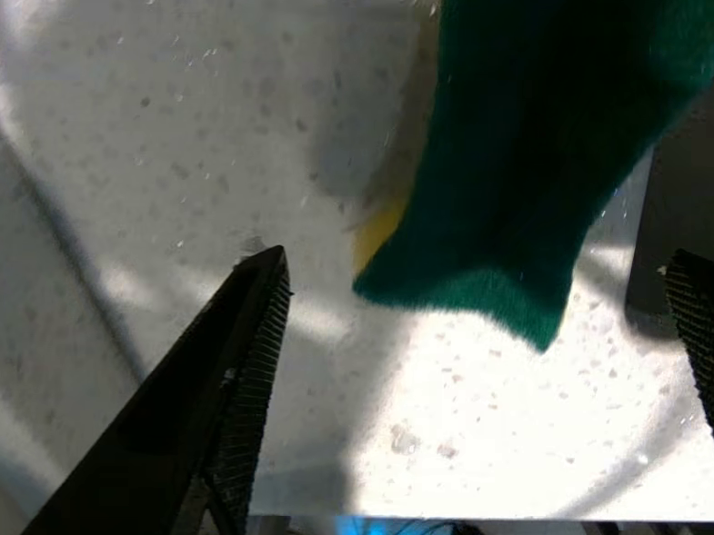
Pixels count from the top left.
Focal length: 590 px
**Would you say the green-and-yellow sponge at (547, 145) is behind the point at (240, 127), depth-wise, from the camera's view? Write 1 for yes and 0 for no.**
0

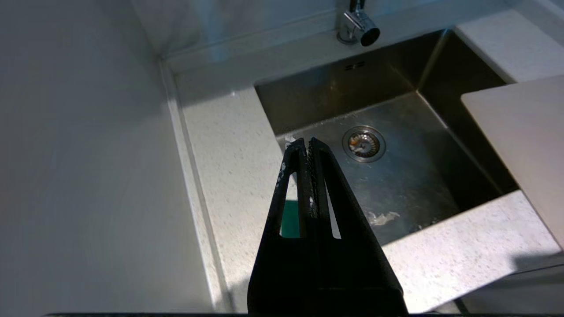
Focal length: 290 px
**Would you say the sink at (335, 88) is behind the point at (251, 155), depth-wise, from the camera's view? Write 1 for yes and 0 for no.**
1

